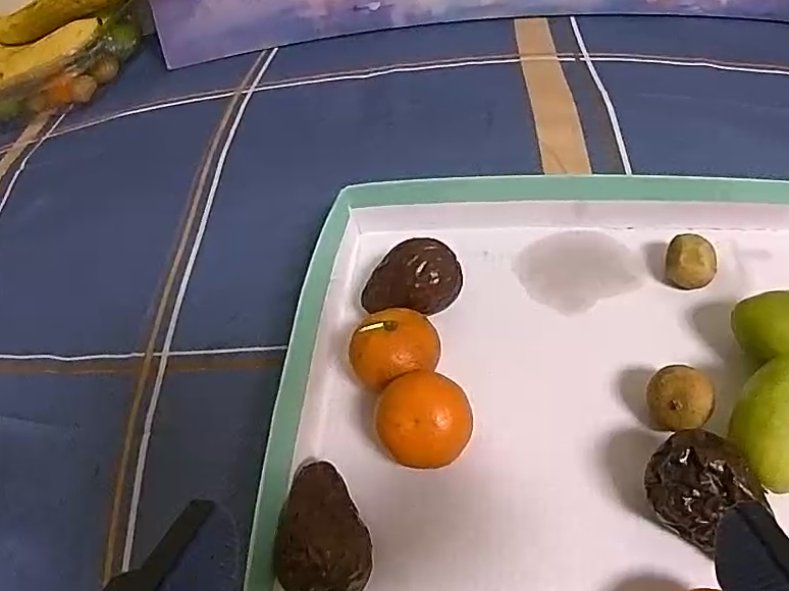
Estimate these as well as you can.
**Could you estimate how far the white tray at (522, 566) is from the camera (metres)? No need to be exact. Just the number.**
0.21

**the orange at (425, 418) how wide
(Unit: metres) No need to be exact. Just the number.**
0.03

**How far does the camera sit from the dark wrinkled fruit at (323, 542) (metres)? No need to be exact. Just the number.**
0.19

